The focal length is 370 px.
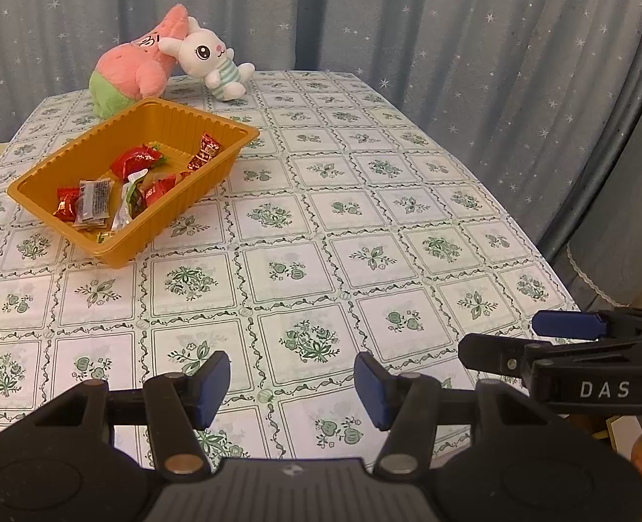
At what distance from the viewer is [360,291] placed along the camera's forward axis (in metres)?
0.380

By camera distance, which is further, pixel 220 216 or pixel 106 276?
pixel 220 216

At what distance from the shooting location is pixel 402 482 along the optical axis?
0.056 m

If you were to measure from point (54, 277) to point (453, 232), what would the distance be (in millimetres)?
498

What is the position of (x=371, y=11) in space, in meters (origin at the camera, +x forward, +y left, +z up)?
(0.776, -0.143, 0.639)

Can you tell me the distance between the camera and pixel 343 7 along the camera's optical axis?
0.778 metres

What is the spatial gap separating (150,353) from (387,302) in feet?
0.780

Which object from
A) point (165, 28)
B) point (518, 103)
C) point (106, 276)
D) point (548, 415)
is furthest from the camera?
point (518, 103)

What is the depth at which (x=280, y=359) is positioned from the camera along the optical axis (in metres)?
0.314

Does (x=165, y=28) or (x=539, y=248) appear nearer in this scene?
(x=165, y=28)

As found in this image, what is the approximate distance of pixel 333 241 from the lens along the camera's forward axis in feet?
1.394

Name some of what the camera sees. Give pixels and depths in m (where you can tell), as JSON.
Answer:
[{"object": "pink plush", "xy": [130, 76], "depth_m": 0.498}, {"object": "orange tray", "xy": [144, 233]}, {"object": "white rabbit plush", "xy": [209, 62], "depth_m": 0.574}]

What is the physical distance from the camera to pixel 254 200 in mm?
456

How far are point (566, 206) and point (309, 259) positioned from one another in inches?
49.43

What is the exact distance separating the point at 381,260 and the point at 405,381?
1.060ft

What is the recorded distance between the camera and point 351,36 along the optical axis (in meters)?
0.836

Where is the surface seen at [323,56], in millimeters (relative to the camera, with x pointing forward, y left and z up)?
(884, -15, 553)

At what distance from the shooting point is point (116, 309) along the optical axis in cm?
31.7
